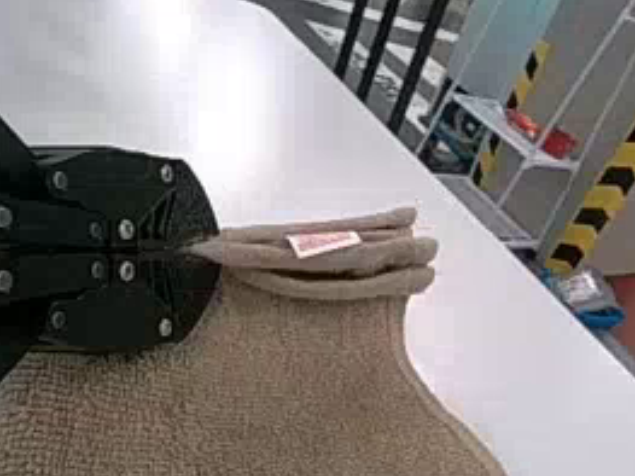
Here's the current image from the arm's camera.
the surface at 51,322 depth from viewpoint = 14.1 cm
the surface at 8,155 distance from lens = 13.7 cm
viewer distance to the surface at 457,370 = 30.2 cm
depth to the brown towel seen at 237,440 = 21.2 cm
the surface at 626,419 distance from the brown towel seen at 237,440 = 24.5 cm
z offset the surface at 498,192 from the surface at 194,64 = 183.6 cm
